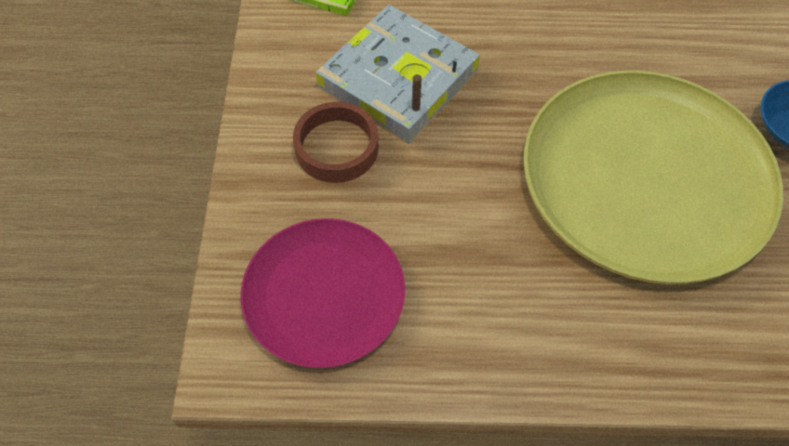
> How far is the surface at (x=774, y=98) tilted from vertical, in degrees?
36
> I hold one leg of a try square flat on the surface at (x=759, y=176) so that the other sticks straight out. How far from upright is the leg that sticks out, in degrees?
29
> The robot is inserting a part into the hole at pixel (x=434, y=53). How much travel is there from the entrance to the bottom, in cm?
0.9
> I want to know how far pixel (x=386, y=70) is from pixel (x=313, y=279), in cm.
26.0
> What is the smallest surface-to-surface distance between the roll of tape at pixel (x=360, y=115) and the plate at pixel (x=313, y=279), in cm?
5.2
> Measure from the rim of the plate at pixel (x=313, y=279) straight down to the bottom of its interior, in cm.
1.1
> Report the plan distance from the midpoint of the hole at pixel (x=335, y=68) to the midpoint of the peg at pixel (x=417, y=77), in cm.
10.6
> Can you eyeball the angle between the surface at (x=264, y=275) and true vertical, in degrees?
67
